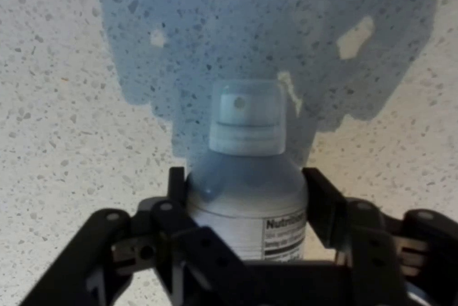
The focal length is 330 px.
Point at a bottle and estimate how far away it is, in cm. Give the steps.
Position in the image: (247, 188)
Endpoints: (193, 168), (300, 171)
Apparent span = √((300 - 193)² + (171 - 168)²) = 107 px
True span ≈ 4.8 cm
Distance from the camera = focal length · true span / apparent span = 330 · 4.8 / 107 = 14.8 cm
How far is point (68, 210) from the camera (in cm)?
20.0
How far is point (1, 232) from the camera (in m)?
0.206
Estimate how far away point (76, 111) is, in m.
0.185
